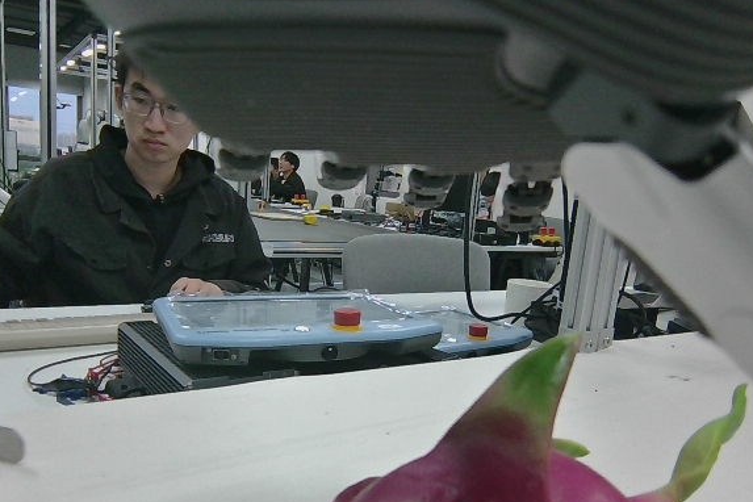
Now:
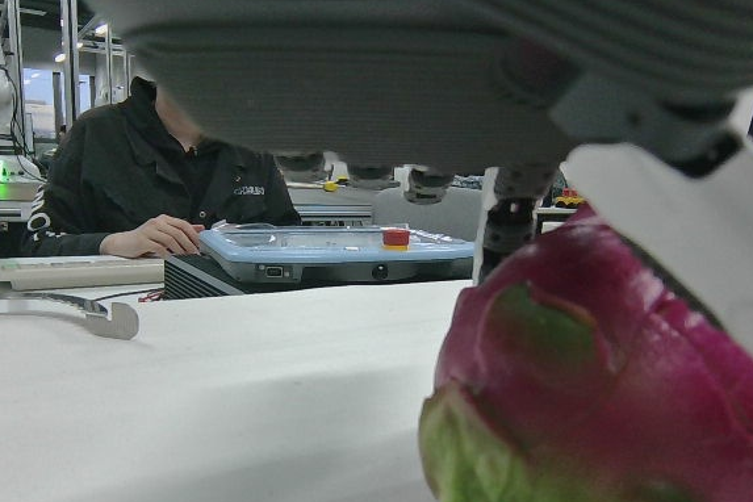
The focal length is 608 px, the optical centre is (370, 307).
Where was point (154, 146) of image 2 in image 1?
[123, 194]
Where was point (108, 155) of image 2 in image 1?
[75, 203]
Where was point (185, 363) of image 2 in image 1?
[97, 498]
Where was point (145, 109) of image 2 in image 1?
[113, 157]
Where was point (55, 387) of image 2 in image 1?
out of view
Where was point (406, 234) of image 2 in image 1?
[357, 314]
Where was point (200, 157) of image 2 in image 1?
[168, 204]
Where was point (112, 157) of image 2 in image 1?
[79, 204]
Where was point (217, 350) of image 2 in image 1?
[134, 478]
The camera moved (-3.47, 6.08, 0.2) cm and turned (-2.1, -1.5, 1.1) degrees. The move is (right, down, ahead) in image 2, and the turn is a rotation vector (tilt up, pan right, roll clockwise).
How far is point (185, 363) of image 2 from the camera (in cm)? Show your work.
Same point in image 1: (97, 498)
Lens distortion: small
Without the rotation = (97, 498) rotated by (2.1, 1.5, -1.1) degrees = (122, 477)
Disparity in y = 477 - 363 = 114 px
Pixels from centre = 477 - 307 = 170 px
Depth = (focal length × move down - pixels from centre × move ahead) / disparity = (608 × 6.08 - 170 × 0.2) / 114 = (3696.64 - 34) / 114 = 3662.64 / 114 = 32.1 cm
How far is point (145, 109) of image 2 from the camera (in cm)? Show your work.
Same point in image 1: (113, 157)
Lens distortion: small
Without the rotation = (113, 157) rotated by (2.1, 1.5, -1.1) degrees = (126, 140)
Disparity in y = 140 - 109 = 31 px
Pixels from centre = 140 - 307 = -167 px
Depth = (focal length × move down - pixels from centre × move ahead) / disparity = (608 × 6.08 - (-167) × 0.2) / 31 = (3696.64 - (-33.4)) / 31 = 3730.04 / 31 = 120.3 cm
